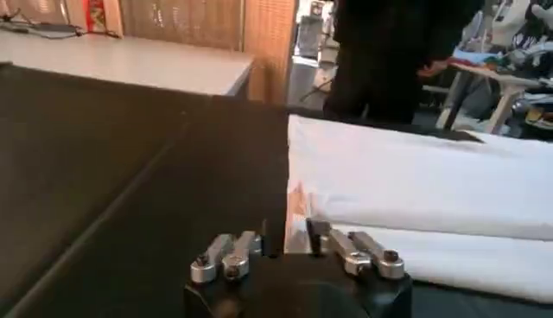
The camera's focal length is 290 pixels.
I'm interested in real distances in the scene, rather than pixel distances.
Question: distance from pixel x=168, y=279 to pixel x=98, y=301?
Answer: I get 4.4 centimeters.

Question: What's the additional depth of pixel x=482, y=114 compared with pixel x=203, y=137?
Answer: Something like 226.2 centimeters.

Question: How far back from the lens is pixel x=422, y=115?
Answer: It's 354.9 centimeters away.

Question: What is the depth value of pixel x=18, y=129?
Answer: Looks like 36.5 centimeters.

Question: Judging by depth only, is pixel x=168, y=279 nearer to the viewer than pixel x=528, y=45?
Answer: yep

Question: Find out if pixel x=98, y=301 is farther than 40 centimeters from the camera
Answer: nope

